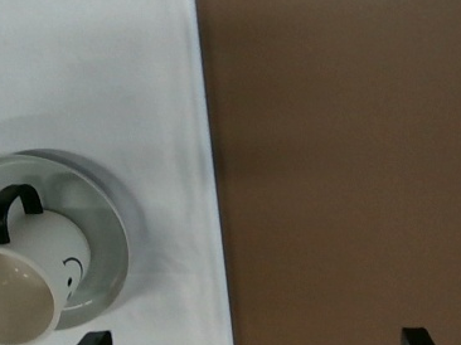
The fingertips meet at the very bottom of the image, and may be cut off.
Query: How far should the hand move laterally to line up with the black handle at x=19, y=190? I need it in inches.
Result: 8.6 in to the left
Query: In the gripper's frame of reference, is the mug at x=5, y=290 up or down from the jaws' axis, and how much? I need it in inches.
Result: 3.5 in down
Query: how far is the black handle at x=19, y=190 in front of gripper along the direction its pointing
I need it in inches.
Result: 10.0 in
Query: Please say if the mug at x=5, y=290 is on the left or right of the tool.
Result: left
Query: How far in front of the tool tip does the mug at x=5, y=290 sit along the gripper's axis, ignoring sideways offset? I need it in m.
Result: 0.269 m
